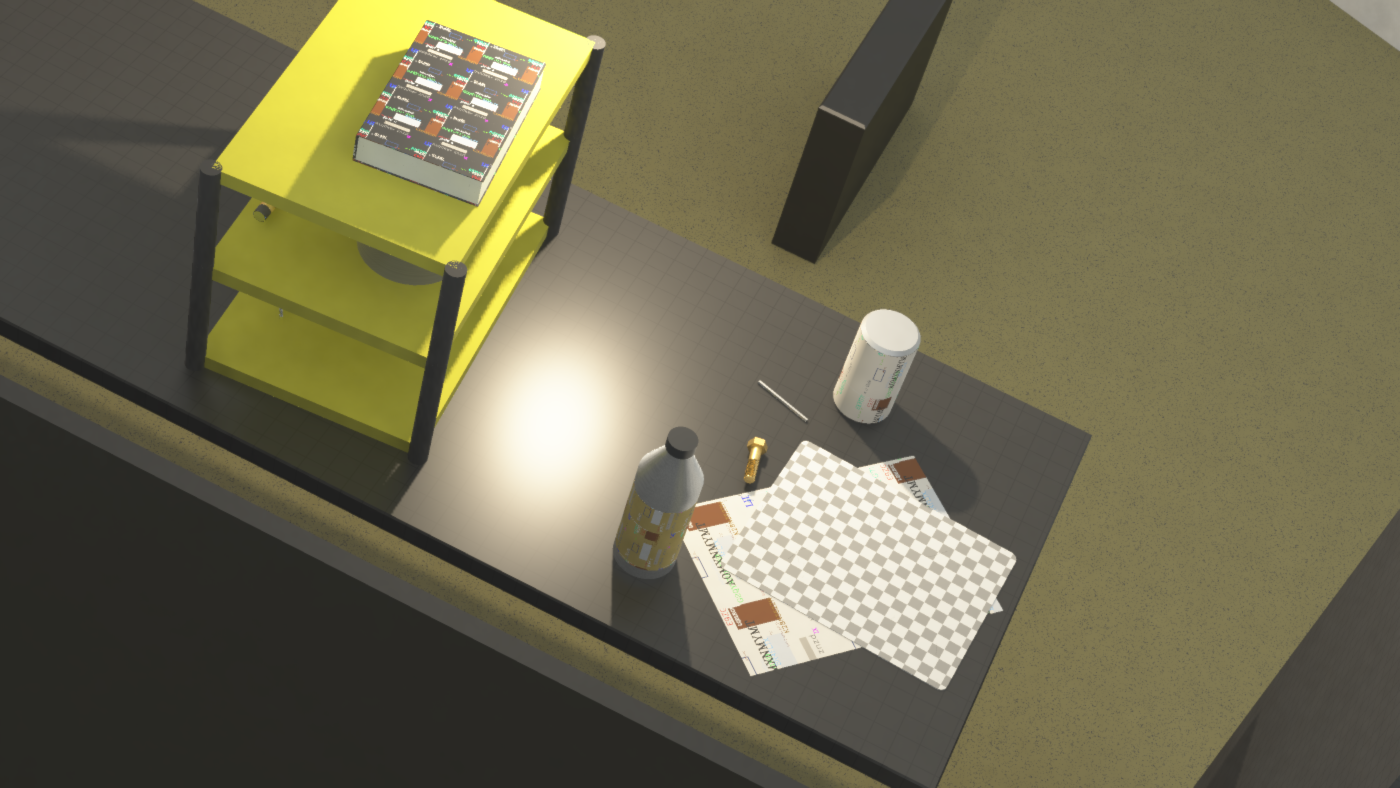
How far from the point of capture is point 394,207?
7.143 ft

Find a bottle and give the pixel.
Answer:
[659,507]

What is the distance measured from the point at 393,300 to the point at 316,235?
0.363 ft

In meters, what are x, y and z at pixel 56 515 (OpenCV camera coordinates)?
(-0.567, 0.107, 2.029)

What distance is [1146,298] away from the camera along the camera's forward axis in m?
3.818

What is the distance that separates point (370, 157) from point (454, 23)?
9.21 inches

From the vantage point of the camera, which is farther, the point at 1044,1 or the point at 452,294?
the point at 1044,1

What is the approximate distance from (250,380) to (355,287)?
16.9cm

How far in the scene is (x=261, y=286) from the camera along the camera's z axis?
2256 millimetres

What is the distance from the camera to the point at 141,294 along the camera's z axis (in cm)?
241.4

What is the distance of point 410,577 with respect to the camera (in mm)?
3139

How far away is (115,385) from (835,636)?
776 millimetres

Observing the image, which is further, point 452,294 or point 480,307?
point 480,307

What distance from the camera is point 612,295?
2.560 meters

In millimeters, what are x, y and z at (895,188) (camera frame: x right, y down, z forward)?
(328, -344, 3856)

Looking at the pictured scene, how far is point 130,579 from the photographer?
6.722 feet

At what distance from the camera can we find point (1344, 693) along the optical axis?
2307mm
